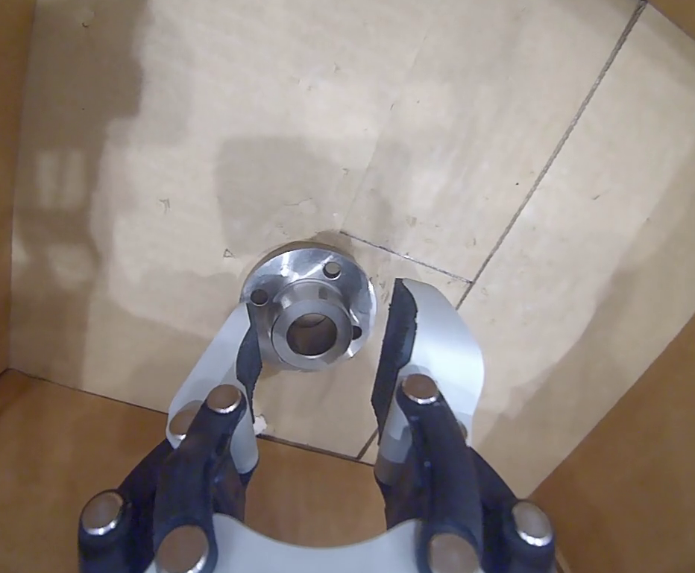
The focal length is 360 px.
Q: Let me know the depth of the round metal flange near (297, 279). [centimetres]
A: It's 13.4cm away.
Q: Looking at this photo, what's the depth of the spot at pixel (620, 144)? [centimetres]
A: Roughly 13.8cm.
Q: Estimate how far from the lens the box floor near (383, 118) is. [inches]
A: It's 4.9in away.
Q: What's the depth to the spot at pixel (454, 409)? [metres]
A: It's 0.089m away.
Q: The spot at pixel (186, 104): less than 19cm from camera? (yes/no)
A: yes
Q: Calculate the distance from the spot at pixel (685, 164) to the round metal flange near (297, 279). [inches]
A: Just about 6.3in.
